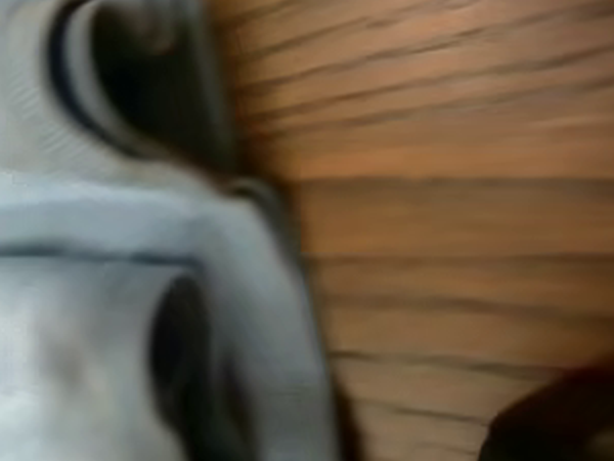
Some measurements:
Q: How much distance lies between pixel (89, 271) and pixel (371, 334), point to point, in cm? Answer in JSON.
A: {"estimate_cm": 5.0}
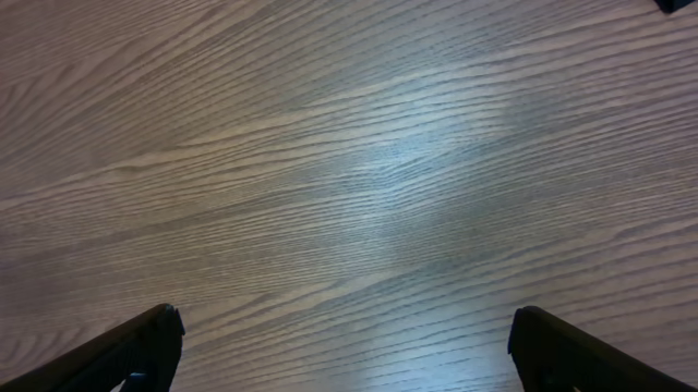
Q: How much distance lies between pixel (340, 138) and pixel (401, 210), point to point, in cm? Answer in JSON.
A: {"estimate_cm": 8.4}
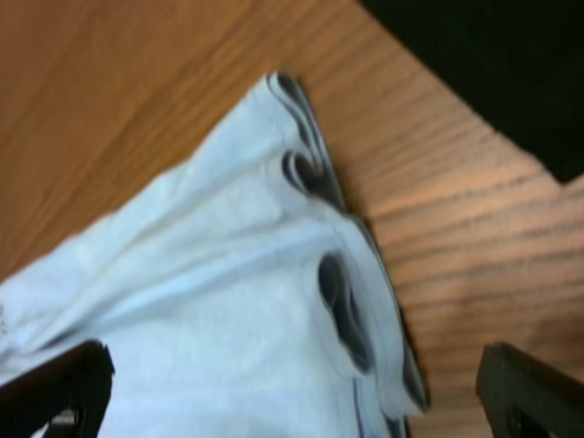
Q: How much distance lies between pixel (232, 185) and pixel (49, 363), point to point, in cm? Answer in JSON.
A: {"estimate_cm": 10.3}
